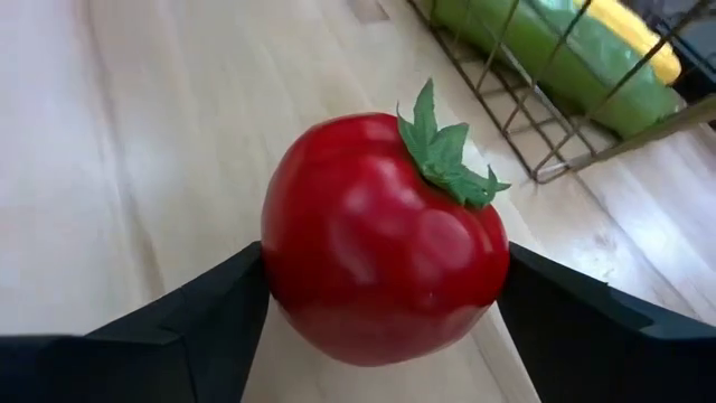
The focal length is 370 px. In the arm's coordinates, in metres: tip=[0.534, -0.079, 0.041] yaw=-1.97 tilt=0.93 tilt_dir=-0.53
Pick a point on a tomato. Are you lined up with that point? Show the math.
Tomato: at (386, 256)
Where the gripper would land if lowered straight down: (390, 260)
Gap right in the picture ≈ -0.009 m
Gap up in the picture ≈ -0.012 m
Picture right, in the arm's axes = (cos(yaw), sin(yaw)) = (cos(-1.97), sin(-1.97)) = (-0.389, -0.921)
Picture up, in the arm's axes = (-sin(yaw), cos(yaw)) = (0.921, -0.389)
Move = gap right × picture right + gap up × picture up = -0.009 × (-0.389, -0.921) + (-0.012) × (0.921, -0.389) = (-0.008, 0.013) m
New position = tip + move = (0.534, -0.079) + (-0.008, 0.013) = (0.526, -0.066) m
Length of the move = √((-0.008)² + 0.013²) = 0.015 m
Lined up (within 0.02 m)? 0.015 < 0.02, so yes
